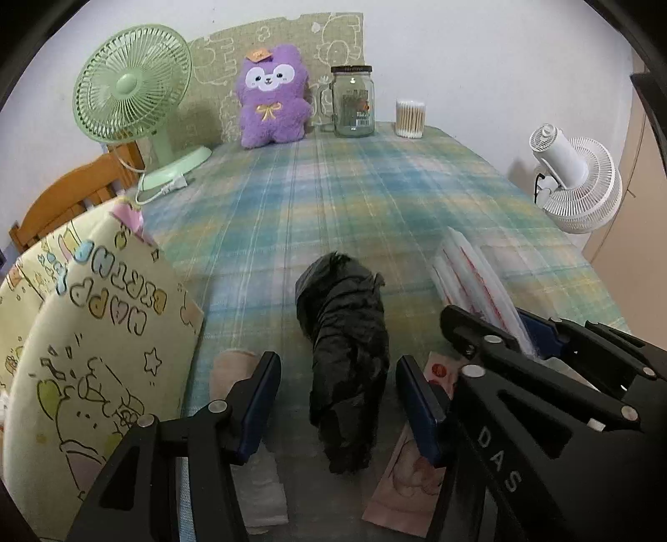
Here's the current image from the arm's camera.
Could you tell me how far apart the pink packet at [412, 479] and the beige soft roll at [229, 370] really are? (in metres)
Around 0.099 metres.

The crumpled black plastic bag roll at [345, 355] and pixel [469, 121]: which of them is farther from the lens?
Pixel [469, 121] is more distant.

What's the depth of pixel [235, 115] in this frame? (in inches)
I'd estimate 16.9 inches.

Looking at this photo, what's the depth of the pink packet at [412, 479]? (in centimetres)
Maybe 8.4 centimetres.

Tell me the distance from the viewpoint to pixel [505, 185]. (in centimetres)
27.2 centimetres, roughly.

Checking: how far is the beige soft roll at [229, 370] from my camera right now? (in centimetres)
Depth: 11.5 centimetres.

